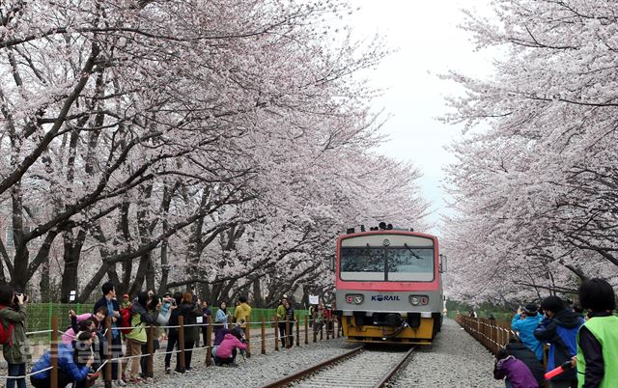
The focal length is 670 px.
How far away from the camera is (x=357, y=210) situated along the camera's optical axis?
2530 centimetres

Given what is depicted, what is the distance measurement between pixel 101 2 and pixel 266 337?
63.6ft

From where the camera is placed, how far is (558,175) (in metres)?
12.7

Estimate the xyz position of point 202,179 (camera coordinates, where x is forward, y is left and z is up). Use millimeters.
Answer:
(13758, 2203, 309)

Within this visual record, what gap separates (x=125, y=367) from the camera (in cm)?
1031

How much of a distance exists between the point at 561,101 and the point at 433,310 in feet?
26.5

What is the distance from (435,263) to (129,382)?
8.79 metres

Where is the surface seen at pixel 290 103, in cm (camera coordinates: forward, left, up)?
(1187, 34, 161)

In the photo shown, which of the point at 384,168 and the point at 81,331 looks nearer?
the point at 81,331

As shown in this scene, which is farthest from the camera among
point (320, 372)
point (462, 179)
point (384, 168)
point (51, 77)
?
point (384, 168)

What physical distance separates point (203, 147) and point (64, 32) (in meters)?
5.06

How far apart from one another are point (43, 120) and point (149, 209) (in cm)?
848

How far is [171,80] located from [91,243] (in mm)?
17757

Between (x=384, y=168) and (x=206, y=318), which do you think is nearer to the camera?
(x=206, y=318)

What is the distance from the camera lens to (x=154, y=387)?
974 centimetres

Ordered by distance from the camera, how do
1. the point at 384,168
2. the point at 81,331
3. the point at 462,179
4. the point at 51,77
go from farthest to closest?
the point at 384,168
the point at 462,179
the point at 51,77
the point at 81,331

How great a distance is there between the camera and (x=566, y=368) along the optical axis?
451 cm

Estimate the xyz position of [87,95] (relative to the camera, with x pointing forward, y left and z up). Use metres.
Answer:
(12.95, 4.31, 1.92)

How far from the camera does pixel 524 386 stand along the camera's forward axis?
606 cm

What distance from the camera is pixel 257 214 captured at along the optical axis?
2069 cm

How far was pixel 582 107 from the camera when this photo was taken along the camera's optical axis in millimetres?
9703

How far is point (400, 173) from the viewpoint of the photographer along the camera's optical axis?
38.8 metres

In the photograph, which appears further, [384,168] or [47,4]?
[384,168]
